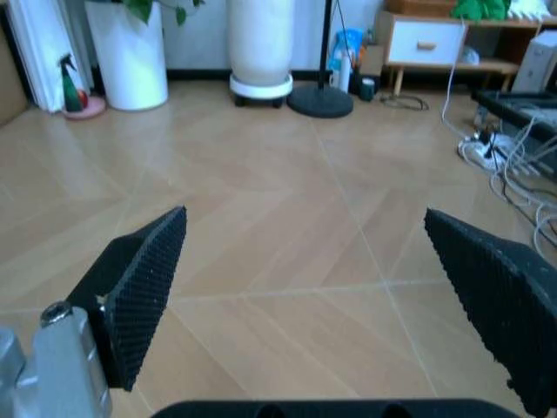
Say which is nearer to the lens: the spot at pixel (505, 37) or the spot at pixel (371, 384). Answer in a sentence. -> The spot at pixel (371, 384) is closer to the camera.
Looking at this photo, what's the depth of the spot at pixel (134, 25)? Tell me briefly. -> Depth: 1.43 m.
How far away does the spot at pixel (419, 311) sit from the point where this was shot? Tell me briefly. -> Approximately 0.75 m.
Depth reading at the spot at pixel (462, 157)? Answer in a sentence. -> The spot at pixel (462, 157) sits about 1.35 m away.
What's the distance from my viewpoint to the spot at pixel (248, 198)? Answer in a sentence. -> The spot at pixel (248, 198) sits about 1.06 m away.
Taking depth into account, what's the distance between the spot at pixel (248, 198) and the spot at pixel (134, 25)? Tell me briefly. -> Close to 0.99 m.
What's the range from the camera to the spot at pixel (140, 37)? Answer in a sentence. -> It's about 1.47 m away.
